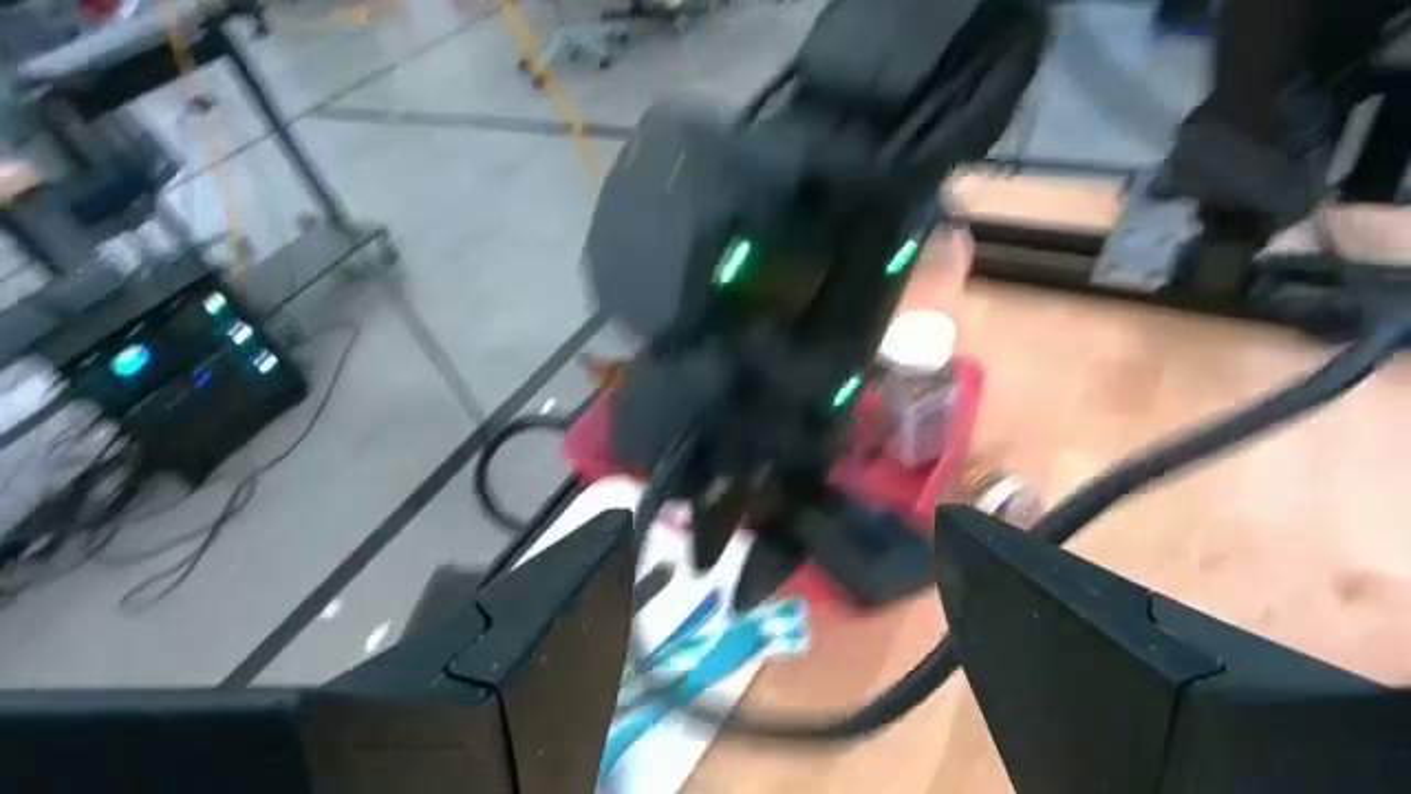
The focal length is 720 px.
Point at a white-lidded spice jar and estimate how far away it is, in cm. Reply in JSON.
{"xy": [918, 342], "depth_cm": 44.8}
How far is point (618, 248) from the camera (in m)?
0.23
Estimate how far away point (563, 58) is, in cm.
412.6
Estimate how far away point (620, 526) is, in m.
0.10
